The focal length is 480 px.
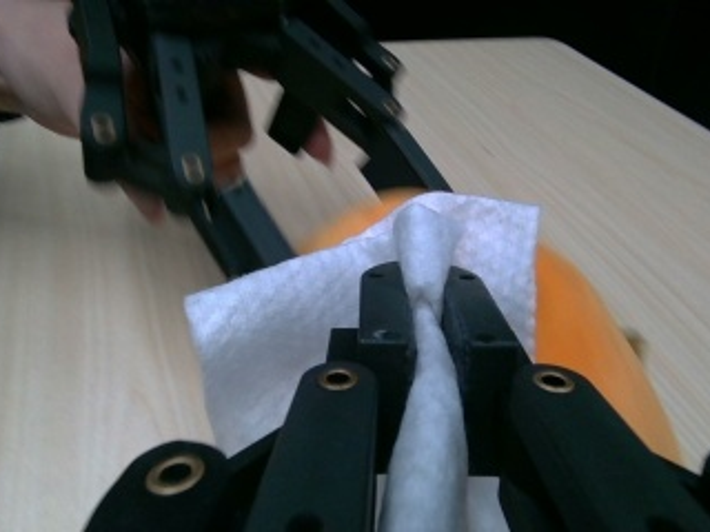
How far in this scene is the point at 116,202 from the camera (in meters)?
0.297

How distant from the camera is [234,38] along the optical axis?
16.5 cm

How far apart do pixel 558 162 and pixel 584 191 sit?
0.039 metres

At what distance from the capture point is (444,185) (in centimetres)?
15.7

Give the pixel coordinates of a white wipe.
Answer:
(276, 333)

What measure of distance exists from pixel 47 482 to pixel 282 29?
183 mm

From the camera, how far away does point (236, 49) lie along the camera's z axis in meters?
0.169

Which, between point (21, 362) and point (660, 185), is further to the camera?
point (660, 185)

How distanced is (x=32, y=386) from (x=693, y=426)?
0.297m

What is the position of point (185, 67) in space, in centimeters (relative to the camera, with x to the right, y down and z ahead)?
(-4.8, -5.7, 13.8)

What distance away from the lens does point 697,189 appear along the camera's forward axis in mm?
379

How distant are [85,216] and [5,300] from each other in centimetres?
6.8

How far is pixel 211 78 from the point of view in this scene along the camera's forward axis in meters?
0.170

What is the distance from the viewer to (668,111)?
484mm

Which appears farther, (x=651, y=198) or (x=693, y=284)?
(x=651, y=198)

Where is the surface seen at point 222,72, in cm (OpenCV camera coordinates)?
(-4.7, -6.9, 17.3)

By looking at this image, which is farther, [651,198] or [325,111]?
[651,198]

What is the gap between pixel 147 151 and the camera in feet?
0.413
